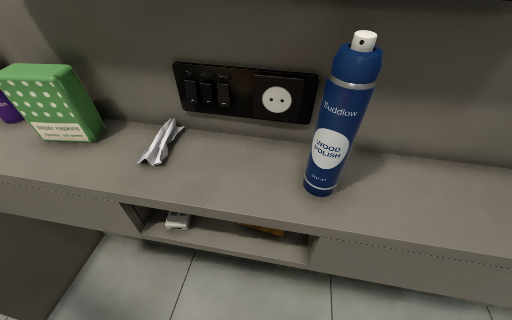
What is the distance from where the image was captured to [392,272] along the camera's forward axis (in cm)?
40.9

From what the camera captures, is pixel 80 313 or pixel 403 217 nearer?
pixel 403 217

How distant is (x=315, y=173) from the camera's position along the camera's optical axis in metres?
0.351

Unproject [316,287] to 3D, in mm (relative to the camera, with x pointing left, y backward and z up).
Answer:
(-248, -965, -524)

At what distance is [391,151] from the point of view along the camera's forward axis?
454 mm

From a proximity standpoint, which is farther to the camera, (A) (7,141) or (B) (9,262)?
(B) (9,262)

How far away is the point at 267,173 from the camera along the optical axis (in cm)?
41.9

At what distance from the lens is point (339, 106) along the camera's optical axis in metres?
0.265

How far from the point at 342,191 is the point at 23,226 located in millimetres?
971

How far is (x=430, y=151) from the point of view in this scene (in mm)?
438

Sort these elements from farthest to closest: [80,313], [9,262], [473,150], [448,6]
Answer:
[80,313] > [9,262] > [473,150] > [448,6]

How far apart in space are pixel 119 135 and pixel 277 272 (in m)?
0.831

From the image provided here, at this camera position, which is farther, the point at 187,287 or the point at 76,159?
the point at 187,287

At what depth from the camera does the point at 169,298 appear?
0.931 m

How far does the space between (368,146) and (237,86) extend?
274 mm

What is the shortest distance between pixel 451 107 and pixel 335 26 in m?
0.230

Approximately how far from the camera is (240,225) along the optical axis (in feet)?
1.660

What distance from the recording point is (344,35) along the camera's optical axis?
1.084 ft

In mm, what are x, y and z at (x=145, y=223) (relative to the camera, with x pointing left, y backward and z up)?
(237, -504, -136)

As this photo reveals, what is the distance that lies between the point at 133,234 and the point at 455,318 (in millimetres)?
1179

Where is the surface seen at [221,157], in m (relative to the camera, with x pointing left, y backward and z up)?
(0.066, -0.446, 0.005)

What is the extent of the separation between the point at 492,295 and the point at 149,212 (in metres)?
0.657

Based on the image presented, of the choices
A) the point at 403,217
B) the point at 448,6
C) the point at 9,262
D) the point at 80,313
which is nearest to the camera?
the point at 448,6
